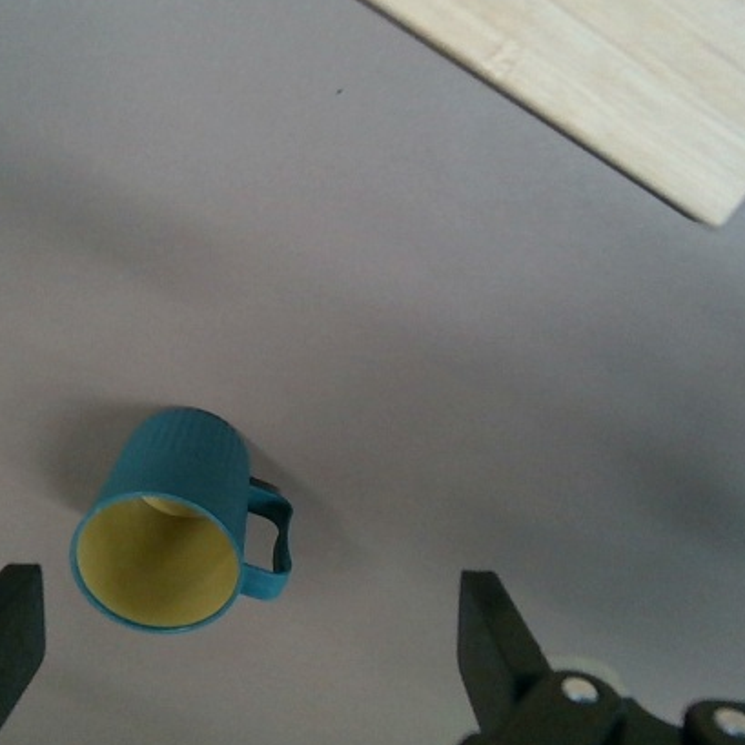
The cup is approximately 103 millimeters in width.
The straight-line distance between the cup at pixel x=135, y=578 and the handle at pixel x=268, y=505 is 91 millimeters.
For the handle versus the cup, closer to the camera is the cup.
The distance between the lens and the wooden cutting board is 326 millimeters.
